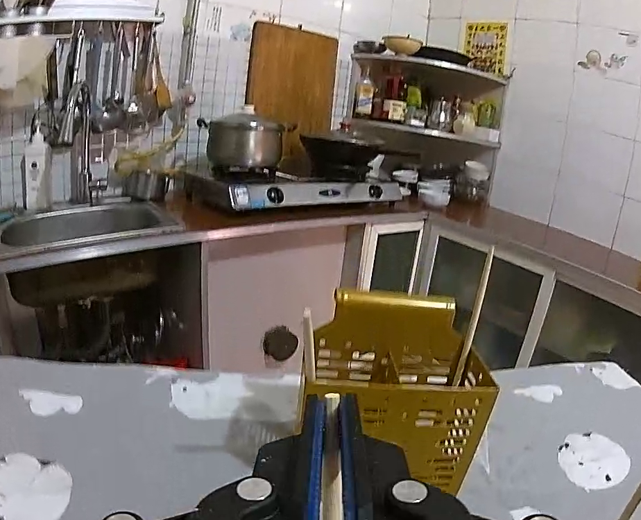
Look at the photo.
Is point (x=216, y=213) more remote from the camera than point (x=152, y=439)? (Y/N)
Y
From where this photo was taken, how far away is point (x=446, y=409) in feet? A rough figure will do.
1 ft
How far away does point (x=101, y=191) sit from the point where this was shot in feet? A rough figure will do.
4 ft
Tell me the distance from the camera to point (x=509, y=247). Measure in feet. A rough figure will do.
4 ft
In this image, which is closer: point (x=578, y=104) or point (x=1, y=513)?
Point (x=1, y=513)
How distant is point (x=216, y=213) from point (x=509, y=247) in feet? A rough figure will do.
3 ft
I need the actual distance from point (x=446, y=409) to point (x=152, y=439), not the on-screen one. Measure in feet. A rough figure will do.
1 ft
